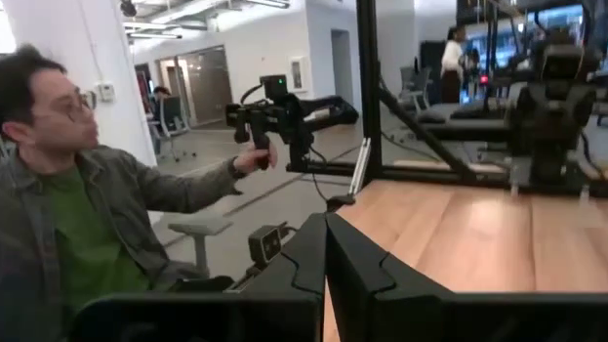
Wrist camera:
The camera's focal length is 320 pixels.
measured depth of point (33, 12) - 6.6 ft.
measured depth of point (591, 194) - 2.0 ft.
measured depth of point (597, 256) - 1.4 ft.
